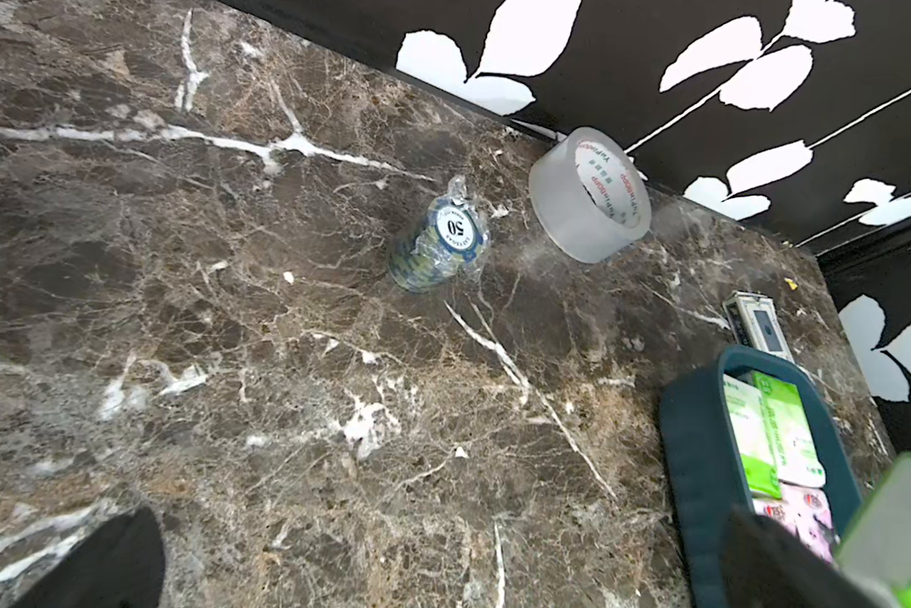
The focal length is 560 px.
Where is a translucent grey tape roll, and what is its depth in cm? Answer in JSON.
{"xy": [607, 229], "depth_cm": 43.8}
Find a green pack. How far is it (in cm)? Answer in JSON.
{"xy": [745, 412], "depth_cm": 40.3}
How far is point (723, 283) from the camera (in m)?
0.602
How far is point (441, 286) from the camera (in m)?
0.368
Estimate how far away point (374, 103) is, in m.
0.404
